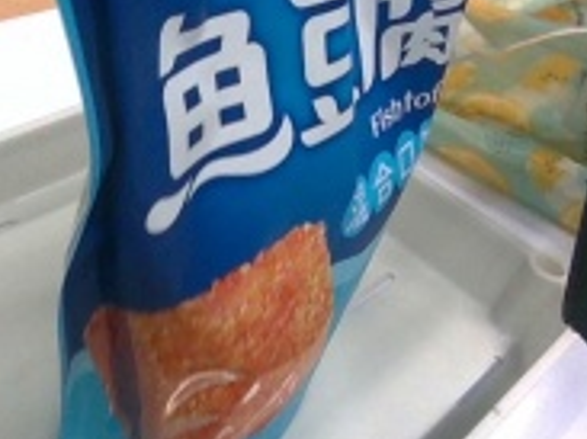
Looking at the point at (521, 283) and the point at (357, 168), the one further back is the point at (521, 283).
Seen from the camera, the point at (78, 427) lies at a depth of 181 mm.
Seen from the camera, of the point at (441, 225) and the point at (8, 1) the further one is the point at (8, 1).
Along the camera's viewing axis, the point at (40, 110) is 352 mm out.
Judging by eye, the point at (405, 84) is 199 mm from the camera.
A string stretched from the point at (78, 427) to the point at (8, 1) would measure 382 mm.
A straight line from the point at (405, 84) to the point at (441, 225) would be 130 mm long.
